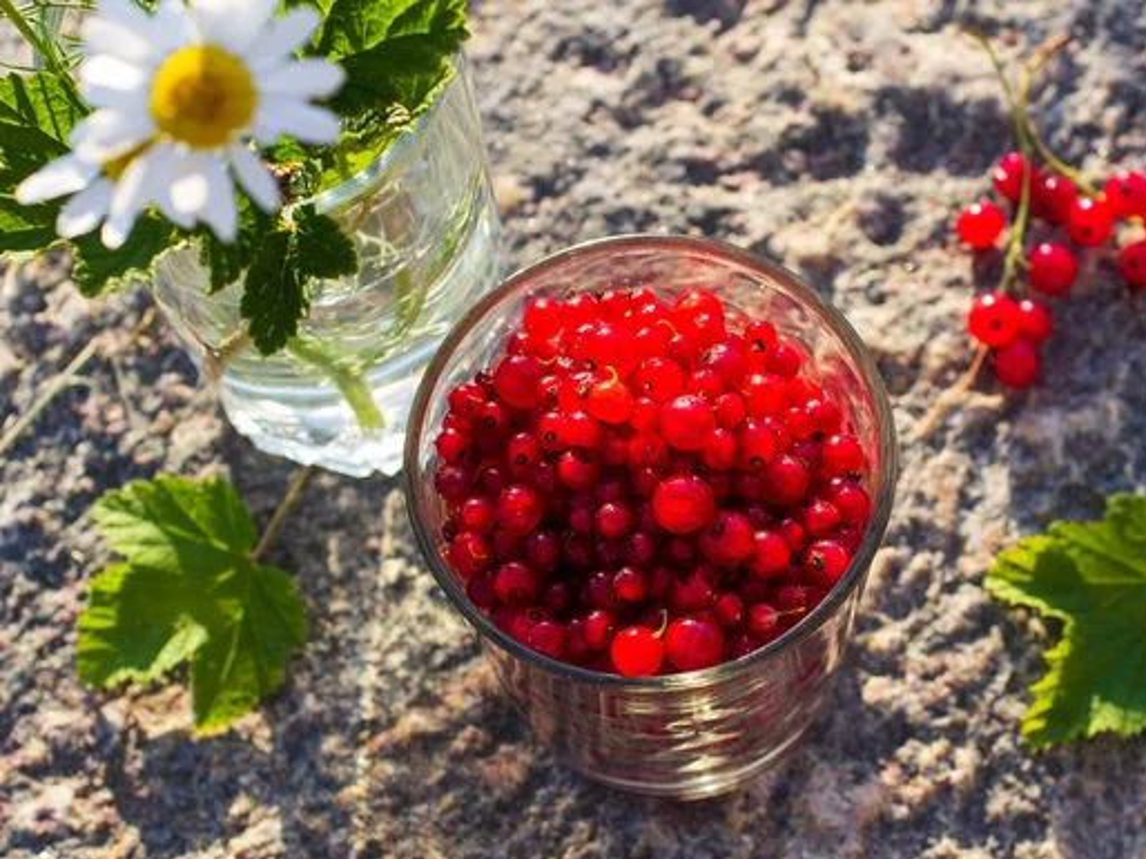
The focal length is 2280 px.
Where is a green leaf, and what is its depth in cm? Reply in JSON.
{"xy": [1138, 636], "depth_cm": 42.8}
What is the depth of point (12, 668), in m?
0.441
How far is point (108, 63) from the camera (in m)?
0.312
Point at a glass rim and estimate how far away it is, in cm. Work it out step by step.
Pixel: (681, 248)
Opposite edges: (404, 467), (895, 458)
Span in pixels = √((895 − 404)² + (467 − 458)²) = 491 px
Physical span ≈ 8.2 cm
Distance = focal length × physical span / span in pixels = 2280 × 8.2 / 491 = 38.1 cm
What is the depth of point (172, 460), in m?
0.457
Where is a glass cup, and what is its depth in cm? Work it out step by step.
Pixel: (703, 701)
Opposite edges: (654, 237), (681, 795)
Span in pixels = √((681 − 654)² + (795 − 237)²) = 559 px
Physical span ≈ 9.7 cm
Distance = focal length × physical span / span in pixels = 2280 × 9.7 / 559 = 39.6 cm
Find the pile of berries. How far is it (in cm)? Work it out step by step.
Pixel: (647, 483)
Opposite edges: (438, 469), (870, 500)
Span in pixels = √((870 − 438)² + (500 − 469)²) = 433 px
Physical span ≈ 7.2 cm
Distance = focal length × physical span / span in pixels = 2280 × 7.2 / 433 = 37.9 cm
